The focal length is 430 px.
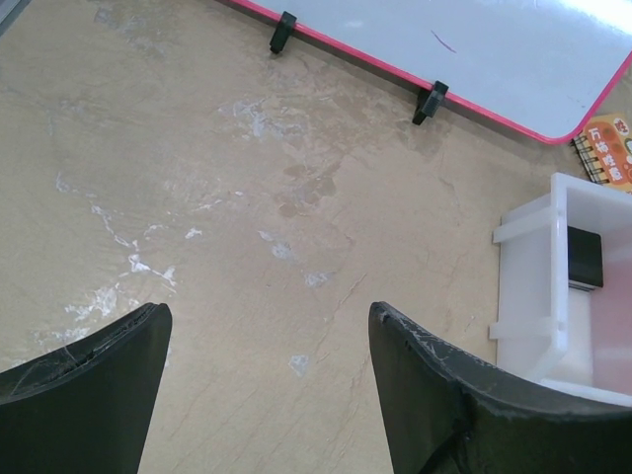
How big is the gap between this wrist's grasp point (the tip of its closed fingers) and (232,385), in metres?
0.194

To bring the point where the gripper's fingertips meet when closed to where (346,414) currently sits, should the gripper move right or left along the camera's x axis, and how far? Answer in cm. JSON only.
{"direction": "right", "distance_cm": 4.0}

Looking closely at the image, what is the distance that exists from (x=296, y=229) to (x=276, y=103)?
4.77 inches

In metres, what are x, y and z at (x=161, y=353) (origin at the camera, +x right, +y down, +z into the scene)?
(-0.050, 0.038, 0.134)

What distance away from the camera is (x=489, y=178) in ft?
1.411

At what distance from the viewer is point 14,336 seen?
0.929ft

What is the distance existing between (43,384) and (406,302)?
0.325 meters

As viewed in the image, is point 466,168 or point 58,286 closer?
point 58,286

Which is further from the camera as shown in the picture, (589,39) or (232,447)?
(589,39)

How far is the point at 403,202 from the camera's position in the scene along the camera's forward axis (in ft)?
1.300

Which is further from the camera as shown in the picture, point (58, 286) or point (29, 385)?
point (58, 286)

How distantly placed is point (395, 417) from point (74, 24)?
1.342ft

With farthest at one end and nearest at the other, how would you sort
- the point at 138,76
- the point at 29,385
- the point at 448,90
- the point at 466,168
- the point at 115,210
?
the point at 466,168, the point at 448,90, the point at 138,76, the point at 115,210, the point at 29,385

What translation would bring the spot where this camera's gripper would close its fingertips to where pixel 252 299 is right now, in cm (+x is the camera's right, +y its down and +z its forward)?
(-3.4, 2.4, 18.8)

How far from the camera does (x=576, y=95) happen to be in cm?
39.4

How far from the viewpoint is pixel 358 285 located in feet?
1.190

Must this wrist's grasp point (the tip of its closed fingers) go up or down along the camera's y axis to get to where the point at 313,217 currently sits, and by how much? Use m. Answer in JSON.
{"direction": "up", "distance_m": 0.043}

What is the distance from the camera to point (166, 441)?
29.2 cm

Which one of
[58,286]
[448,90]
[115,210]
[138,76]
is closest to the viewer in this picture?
[58,286]

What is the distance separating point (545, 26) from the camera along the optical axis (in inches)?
14.68

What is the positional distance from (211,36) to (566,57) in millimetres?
316

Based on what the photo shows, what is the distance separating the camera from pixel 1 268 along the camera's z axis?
0.292m

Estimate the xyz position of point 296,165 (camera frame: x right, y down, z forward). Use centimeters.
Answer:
(-1.8, -6.3, 37.7)

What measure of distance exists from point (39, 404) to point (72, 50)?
1.234 feet

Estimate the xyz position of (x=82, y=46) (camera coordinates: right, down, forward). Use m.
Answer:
(-0.202, -0.164, 0.353)

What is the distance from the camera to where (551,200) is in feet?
1.130

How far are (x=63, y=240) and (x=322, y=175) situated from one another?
21.7 centimetres
